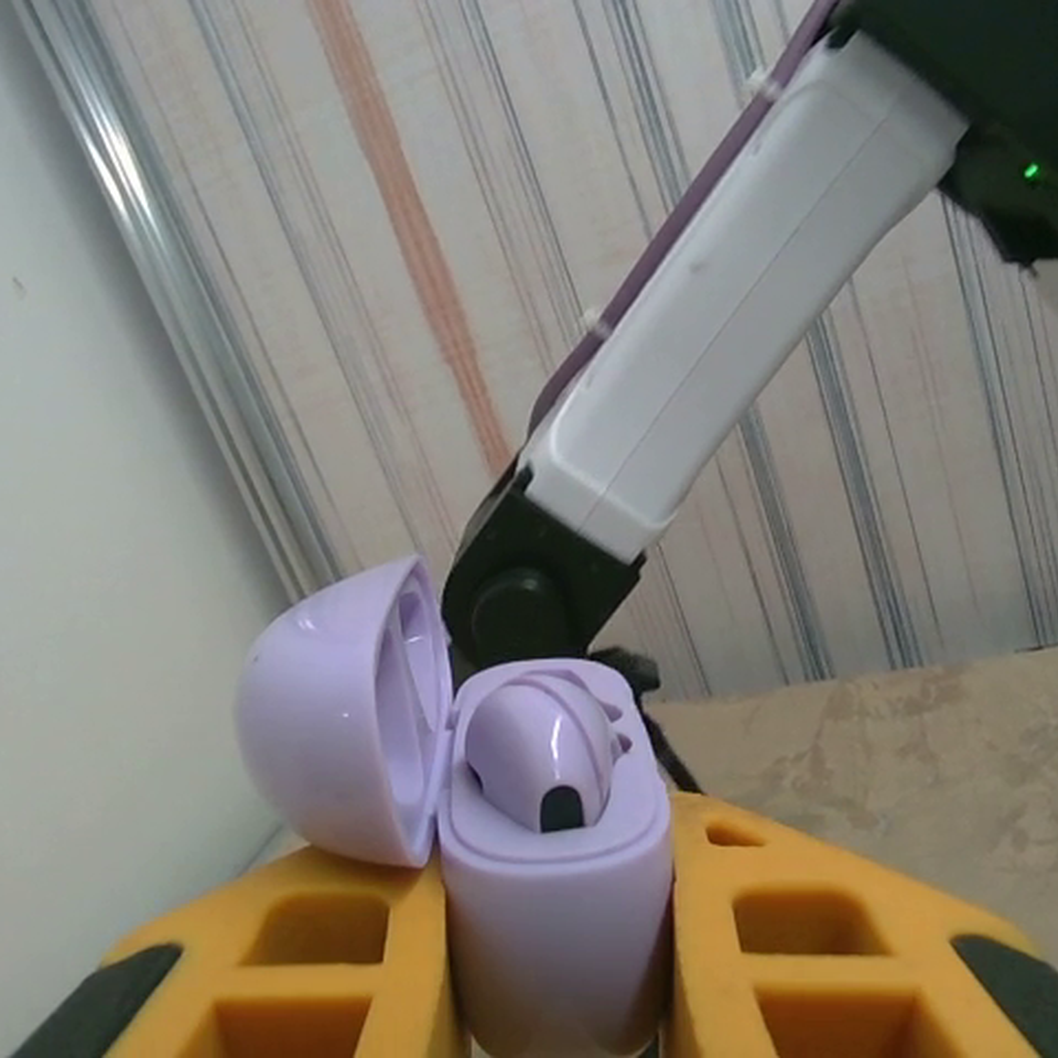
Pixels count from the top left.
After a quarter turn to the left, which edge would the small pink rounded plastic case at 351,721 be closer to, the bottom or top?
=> bottom
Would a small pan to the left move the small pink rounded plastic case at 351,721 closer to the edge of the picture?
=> no
